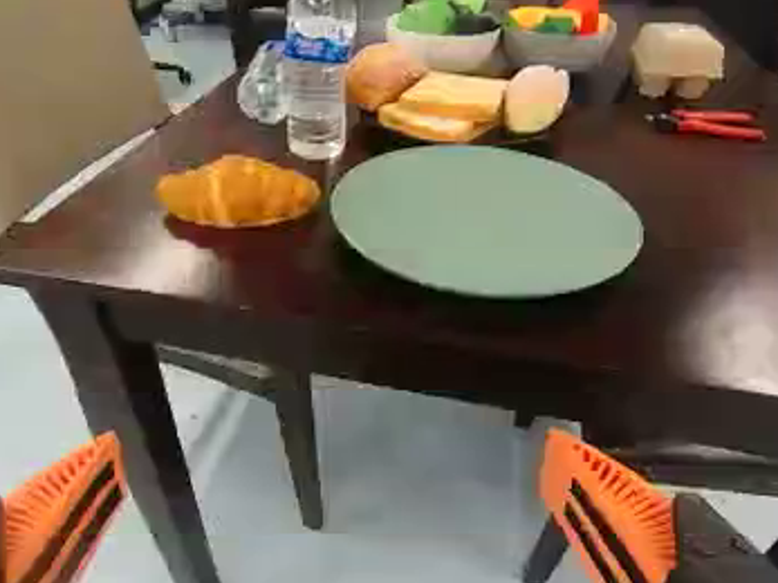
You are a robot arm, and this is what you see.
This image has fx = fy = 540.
Comparing how far the dark wooden table and the beige-backed armchair are from the camera, the nearer is the dark wooden table.
The overall length of the croissant works out to 14.5 cm.
From the lens, the croissant is about 44.7 cm away.
The distance of the beige-backed armchair from the dark wooden table is about 87.7 cm.
